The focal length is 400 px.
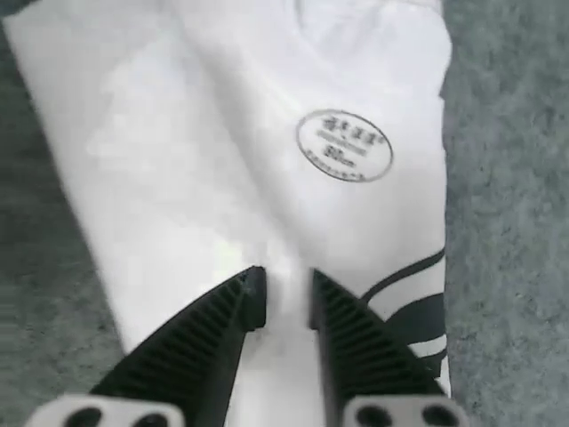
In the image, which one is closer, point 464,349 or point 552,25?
point 552,25

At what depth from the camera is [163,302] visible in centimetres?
14.2

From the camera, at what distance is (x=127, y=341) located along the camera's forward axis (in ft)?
0.508

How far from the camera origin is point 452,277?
0.597 ft

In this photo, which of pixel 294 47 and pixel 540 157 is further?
pixel 540 157

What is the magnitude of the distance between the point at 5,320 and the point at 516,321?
0.220 metres

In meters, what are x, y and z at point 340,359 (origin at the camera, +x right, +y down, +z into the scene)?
(0.011, 0.033, 0.091)

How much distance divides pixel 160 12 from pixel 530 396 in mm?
244

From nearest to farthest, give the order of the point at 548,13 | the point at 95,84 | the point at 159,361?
the point at 159,361 → the point at 95,84 → the point at 548,13

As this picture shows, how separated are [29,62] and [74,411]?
11.5 cm

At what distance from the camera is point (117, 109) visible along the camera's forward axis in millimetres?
133

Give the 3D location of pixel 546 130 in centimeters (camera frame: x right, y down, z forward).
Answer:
(11.0, -3.6, 17.5)

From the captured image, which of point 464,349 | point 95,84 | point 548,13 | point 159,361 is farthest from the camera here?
point 464,349

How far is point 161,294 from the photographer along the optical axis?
142 mm

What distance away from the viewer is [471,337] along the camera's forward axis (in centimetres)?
19.2

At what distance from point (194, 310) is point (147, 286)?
44 mm

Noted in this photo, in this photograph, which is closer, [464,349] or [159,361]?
[159,361]

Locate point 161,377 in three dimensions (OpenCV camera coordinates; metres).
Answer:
(-0.027, 0.034, 0.084)

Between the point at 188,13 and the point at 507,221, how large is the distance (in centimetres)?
15.7

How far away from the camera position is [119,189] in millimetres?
137

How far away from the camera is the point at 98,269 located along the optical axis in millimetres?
148

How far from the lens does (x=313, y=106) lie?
145 millimetres

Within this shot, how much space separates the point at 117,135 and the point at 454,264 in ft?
0.484
